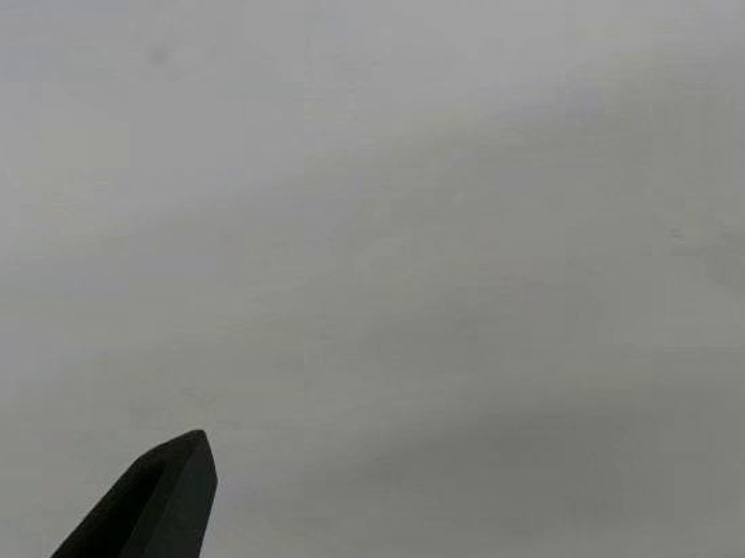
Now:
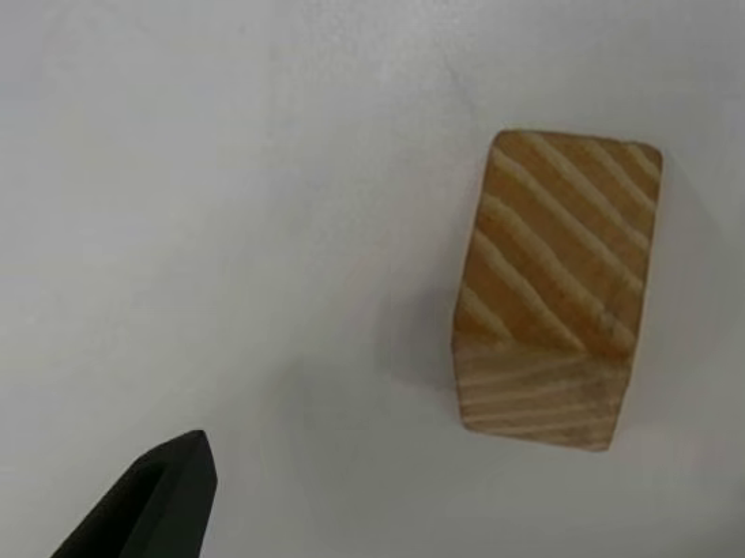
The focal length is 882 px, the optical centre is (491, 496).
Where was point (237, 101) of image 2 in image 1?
out of view
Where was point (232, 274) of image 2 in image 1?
out of view
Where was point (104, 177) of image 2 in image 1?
out of view
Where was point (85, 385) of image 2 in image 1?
out of view
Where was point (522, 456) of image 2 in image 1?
out of view
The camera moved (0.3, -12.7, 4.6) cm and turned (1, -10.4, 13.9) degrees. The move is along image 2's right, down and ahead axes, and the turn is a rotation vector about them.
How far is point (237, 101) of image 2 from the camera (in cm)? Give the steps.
Match in image 1: out of view, so can't triangulate
Depth by eye ~ 13.4 cm
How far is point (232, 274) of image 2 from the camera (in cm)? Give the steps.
Match in image 1: out of view, so can't triangulate
Depth by eye ~ 14.7 cm
